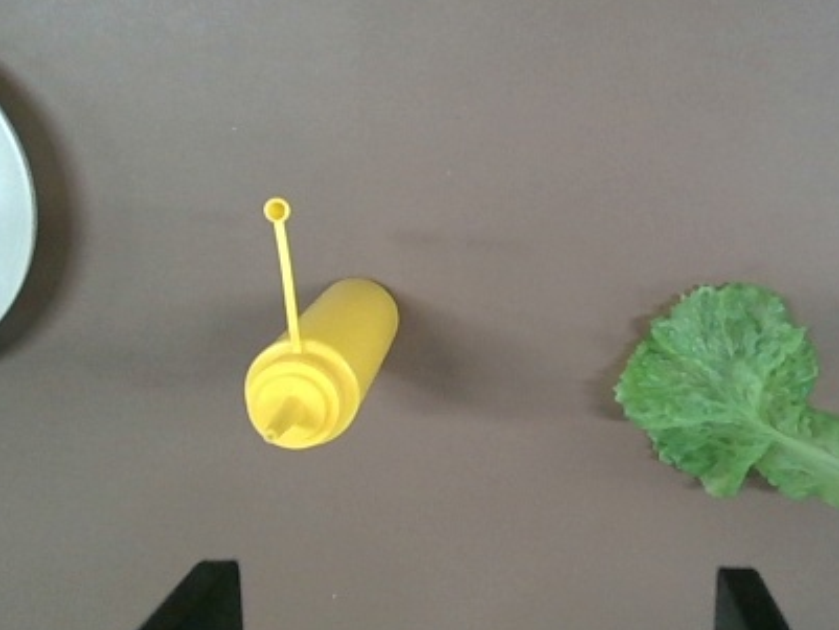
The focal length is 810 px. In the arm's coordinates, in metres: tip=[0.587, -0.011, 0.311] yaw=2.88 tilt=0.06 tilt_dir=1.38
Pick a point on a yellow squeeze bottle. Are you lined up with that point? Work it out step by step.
Yellow squeeze bottle: at (308, 381)
Going straight down, the gripper lands at: (512, 300)
Offset right in the image ≈ -0.079 m
Offset up in the image ≈ -0.004 m
Image right, in the arm's axes = (cos(yaw), sin(yaw)) = (cos(2.88), sin(2.88)) = (-0.966, 0.259)
Image up, in the arm's axes = (-sin(yaw), cos(yaw)) = (-0.259, -0.966)
Move = offset right · image right + offset up · image up = -0.079 · (-0.966, 0.259) + (-0.004) · (-0.259, -0.966) = (0.077, -0.017) m
Target = tip + move = (0.587, -0.011) + (0.077, -0.017) = (0.664, -0.028) m
Length of the move = √(0.077² + (-0.017)²) = 0.079 m
Lined up (within 0.02 m)? 0.079 ≥ 0.02, so no
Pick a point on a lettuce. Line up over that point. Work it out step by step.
Lettuce: at (716, 381)
Going straight down, the gripper lands at: (512, 300)
Offset right in the image ≈ 0.116 m
Offset up in the image ≈ -0.046 m
Image right, in the arm's axes = (cos(yaw), sin(yaw)) = (cos(2.88), sin(2.88)) = (-0.966, 0.259)
Image up, in the arm's axes = (-sin(yaw), cos(yaw)) = (-0.259, -0.966)
Move = offset right · image right + offset up · image up = 0.116 · (-0.966, 0.259) + (-0.046) · (-0.259, -0.966) = (-0.100, 0.074) m
Target = tip + move = (0.587, -0.011) + (-0.100, 0.074) = (0.487, 0.063) m
Length of the move = √((-0.100)² + 0.074²) = 0.124 m
Lined up to begin with (within 0.02 m)? 0.124 ≥ 0.02, so no
